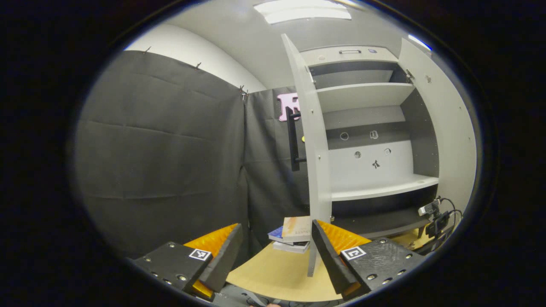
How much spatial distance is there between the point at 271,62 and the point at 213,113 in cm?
227.9

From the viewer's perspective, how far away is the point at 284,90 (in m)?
1.248

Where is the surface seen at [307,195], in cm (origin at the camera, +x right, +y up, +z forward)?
(26.5, -35.9, 101.8)

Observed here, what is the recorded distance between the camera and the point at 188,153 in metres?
0.714

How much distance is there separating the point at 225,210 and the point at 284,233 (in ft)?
1.598

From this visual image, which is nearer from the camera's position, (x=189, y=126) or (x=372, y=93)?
(x=372, y=93)

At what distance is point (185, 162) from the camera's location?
0.685 m

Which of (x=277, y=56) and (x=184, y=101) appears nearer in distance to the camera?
(x=184, y=101)

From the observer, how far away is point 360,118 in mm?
626

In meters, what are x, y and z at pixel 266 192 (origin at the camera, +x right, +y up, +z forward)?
(-0.060, -0.350, 1.101)

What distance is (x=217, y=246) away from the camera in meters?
0.093

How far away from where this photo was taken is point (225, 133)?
3.353 ft

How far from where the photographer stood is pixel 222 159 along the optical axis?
958mm

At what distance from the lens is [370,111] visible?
59.7 cm

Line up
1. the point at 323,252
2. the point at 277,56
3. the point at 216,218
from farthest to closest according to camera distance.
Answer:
the point at 277,56
the point at 216,218
the point at 323,252

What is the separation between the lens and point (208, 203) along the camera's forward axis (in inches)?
30.29

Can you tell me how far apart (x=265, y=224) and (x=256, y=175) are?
0.513 metres

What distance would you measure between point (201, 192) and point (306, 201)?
78.2 centimetres

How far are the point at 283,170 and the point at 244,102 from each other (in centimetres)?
88.5

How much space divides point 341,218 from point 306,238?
8.35 inches

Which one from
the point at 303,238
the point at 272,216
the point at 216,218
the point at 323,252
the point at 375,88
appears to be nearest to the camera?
the point at 323,252

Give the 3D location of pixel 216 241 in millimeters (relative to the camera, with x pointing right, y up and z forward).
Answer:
(-56, -97, 101)

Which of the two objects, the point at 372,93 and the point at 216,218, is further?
the point at 216,218
